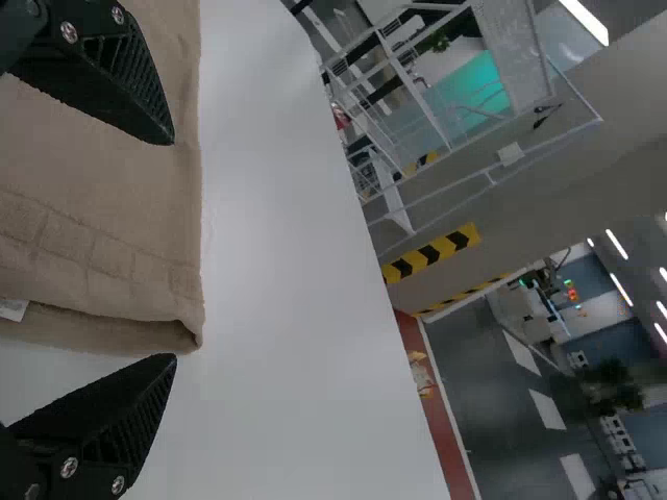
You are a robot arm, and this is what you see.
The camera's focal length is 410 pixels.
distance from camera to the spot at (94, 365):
0.25m
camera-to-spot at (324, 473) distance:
0.36m
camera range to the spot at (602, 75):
2.22m
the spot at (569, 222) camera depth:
2.46m
